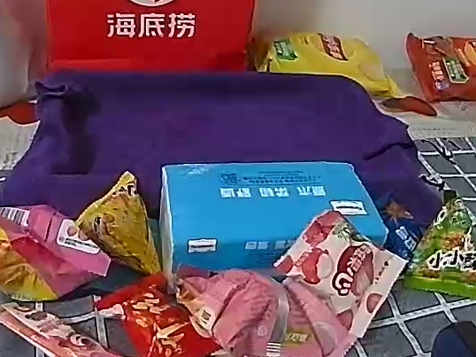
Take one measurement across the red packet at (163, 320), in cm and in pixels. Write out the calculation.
Real size ≈ 4.0 cm
Edges: (133, 344), (182, 306)
Size in the image = √((182 − 133)² + (344 − 306)²) = 62 px
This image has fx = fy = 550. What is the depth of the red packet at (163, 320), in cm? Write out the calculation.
Distance from the camera = focal length × real size ÷ size in the image = 550 × 4.0 ÷ 62 = 35.5 cm
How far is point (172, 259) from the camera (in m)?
0.36
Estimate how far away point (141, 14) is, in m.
0.57
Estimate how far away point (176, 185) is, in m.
0.39
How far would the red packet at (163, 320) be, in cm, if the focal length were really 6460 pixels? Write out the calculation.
Distance from the camera = focal length × real size ÷ size in the image = 6460 × 4.0 ÷ 62 = 416.8 cm
